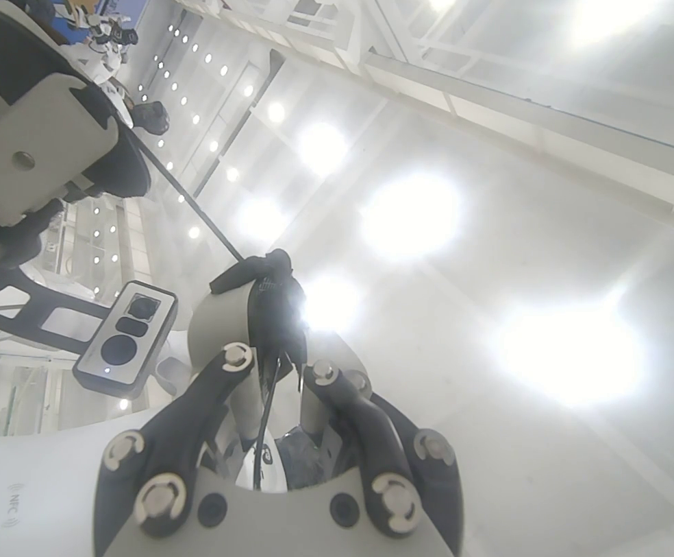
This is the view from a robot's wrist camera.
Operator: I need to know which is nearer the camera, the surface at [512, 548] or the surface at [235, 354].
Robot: The surface at [235, 354]
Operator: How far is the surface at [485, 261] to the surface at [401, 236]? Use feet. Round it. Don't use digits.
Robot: Four feet
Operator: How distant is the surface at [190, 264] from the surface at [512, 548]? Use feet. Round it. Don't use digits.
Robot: Twenty feet
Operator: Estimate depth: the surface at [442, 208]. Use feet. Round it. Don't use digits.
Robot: Fifteen feet
